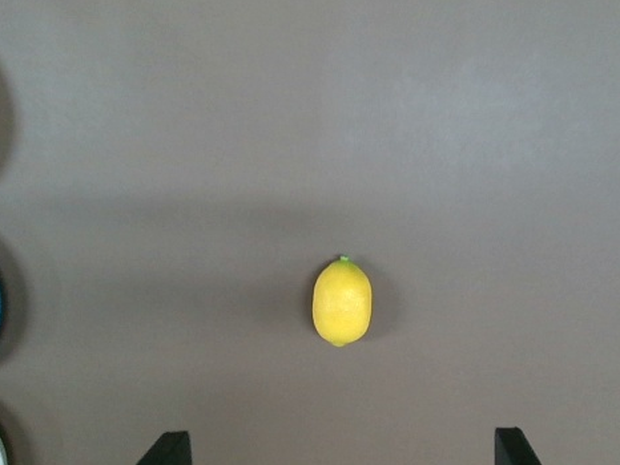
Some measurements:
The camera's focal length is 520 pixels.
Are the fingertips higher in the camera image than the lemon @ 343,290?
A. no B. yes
A
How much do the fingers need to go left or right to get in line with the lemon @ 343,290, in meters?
0.020 meters left
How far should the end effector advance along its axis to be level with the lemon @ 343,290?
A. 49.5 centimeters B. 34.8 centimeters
B
